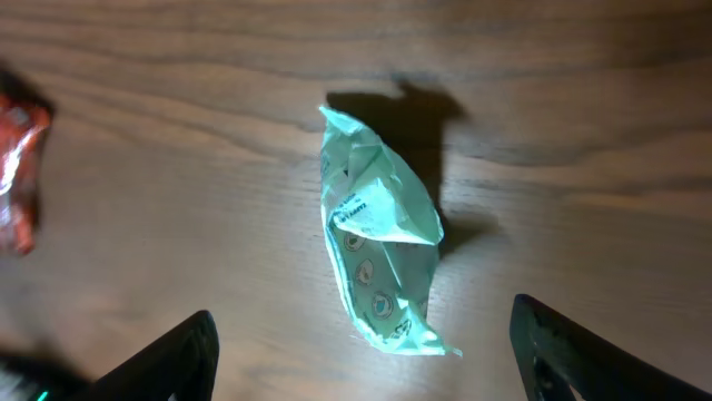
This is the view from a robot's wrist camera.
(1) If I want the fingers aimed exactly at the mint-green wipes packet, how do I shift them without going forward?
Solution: right by 0.4 inches and up by 0.5 inches
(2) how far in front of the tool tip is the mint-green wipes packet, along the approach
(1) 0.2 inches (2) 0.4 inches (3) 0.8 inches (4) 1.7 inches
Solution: (4)
